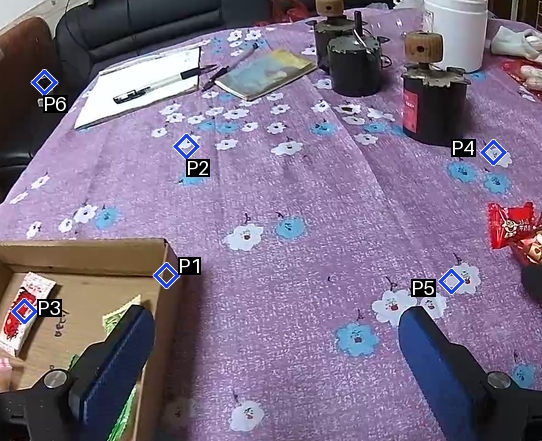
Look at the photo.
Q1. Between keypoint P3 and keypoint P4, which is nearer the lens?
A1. Keypoint P3

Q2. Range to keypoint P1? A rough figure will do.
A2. About 19 cm

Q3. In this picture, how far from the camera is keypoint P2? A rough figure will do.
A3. About 33 cm

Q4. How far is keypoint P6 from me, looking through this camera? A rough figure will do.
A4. About 118 cm

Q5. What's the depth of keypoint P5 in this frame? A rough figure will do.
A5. About 19 cm

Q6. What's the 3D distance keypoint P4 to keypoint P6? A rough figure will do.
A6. About 164 cm

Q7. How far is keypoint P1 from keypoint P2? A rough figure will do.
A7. About 18 cm

